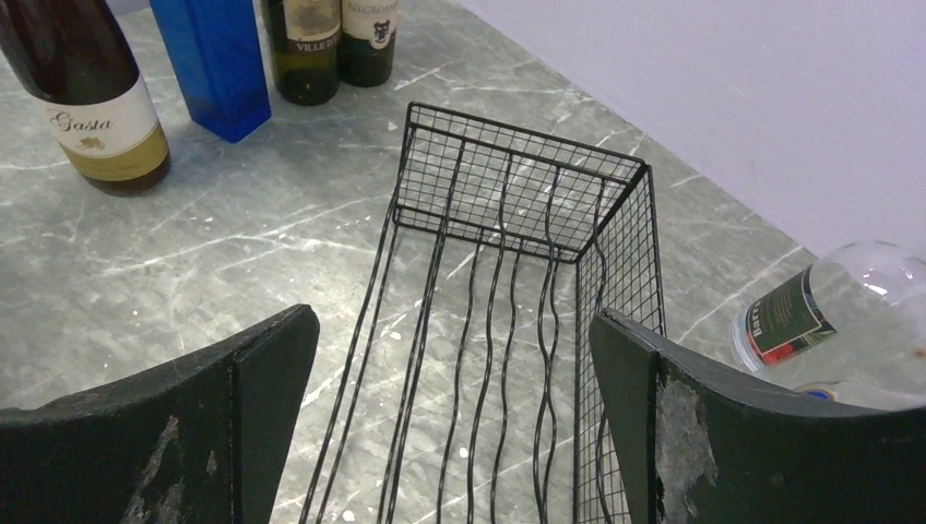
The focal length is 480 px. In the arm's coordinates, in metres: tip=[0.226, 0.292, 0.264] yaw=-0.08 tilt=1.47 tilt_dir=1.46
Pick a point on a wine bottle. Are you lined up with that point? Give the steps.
Wine bottle: pixel (313, 24)
Going straight down, the gripper lands at: (395, 470)
Error right in the image: about -0.120 m
Error up in the image: about 0.374 m
Image right, in the arm's axes = (cos(yaw), sin(yaw)) = (cos(-0.08), sin(-0.08)) = (0.997, -0.080)
Image up, in the arm's axes = (-sin(yaw), cos(yaw)) = (0.080, 0.997)
Move = error right * image right + error up * image up = -0.120 * (0.997, -0.080) + 0.374 * (0.080, 0.997) = (-0.090, 0.382) m
New position = tip + move = (0.226, 0.292) + (-0.090, 0.382) = (0.136, 0.674) m
Length of the move = sqrt((-0.090)^2 + 0.382^2) = 0.392 m
Lined up (within 0.02 m)? 0.392 >= 0.02, so no
